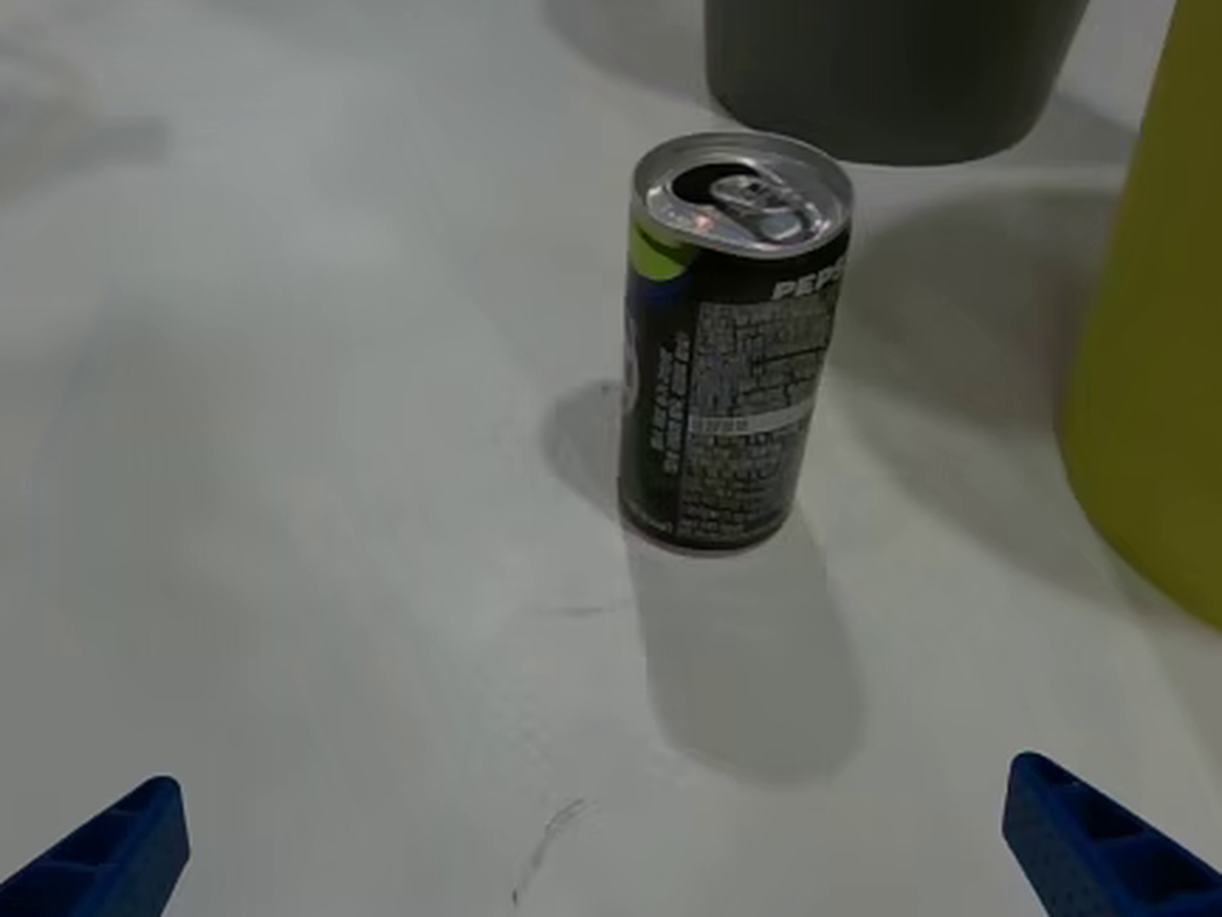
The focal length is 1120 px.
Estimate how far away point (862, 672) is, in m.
0.287
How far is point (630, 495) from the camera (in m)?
0.310
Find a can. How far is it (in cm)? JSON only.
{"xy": [735, 272], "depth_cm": 24.3}
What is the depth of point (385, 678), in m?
0.280
